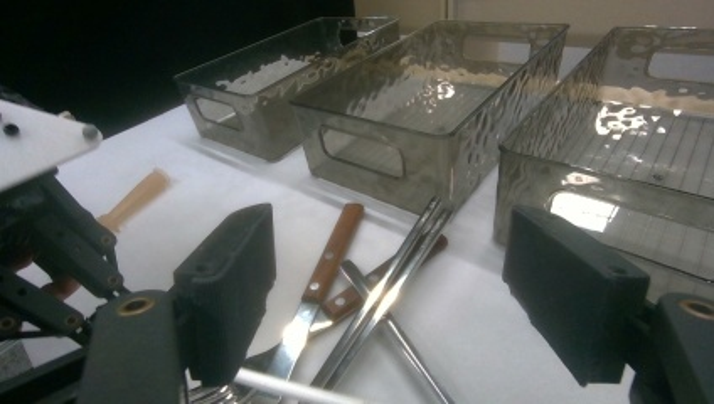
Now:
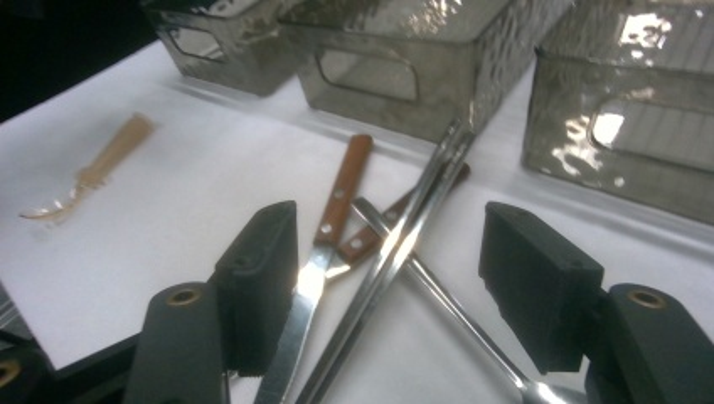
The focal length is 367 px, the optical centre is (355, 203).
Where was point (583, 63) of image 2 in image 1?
[534, 160]
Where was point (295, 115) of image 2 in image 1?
[298, 180]
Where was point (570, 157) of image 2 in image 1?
hidden
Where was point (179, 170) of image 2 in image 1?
[188, 223]
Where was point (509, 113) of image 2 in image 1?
[486, 193]
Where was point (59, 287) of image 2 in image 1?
hidden
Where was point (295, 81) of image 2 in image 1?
[300, 151]
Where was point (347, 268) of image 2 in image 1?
[330, 324]
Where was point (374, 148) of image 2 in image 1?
[365, 216]
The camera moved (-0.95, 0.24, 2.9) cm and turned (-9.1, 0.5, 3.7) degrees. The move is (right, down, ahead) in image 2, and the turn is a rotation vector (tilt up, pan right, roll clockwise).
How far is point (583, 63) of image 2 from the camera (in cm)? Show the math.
Same point in image 1: (534, 160)
Lens distortion: small
With the camera's turn undone = (534, 160) rotated by (9.1, -0.5, -3.7) degrees = (531, 88)
Parallax in x = 531 - 583 = -52 px
Pixels from centre = 531 - 355 = 176 px
Depth = (focal length * move right - pixels from centre * move ahead) / parallax = (367 * (-0.95) - 176 * 2.9) / (-52) = (-348.65 - 510.4) / (-52) = -859.05 / (-52) = 16.5 cm
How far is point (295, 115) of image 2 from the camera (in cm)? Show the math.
Same point in image 1: (298, 180)
Lens distortion: small
With the camera's turn undone = (298, 180) rotated by (9.1, -0.5, -3.7) degrees = (290, 124)
Parallax in y = 124 - 115 = 9 px, too small to triangulate
Depth by eye: about 31.8 cm
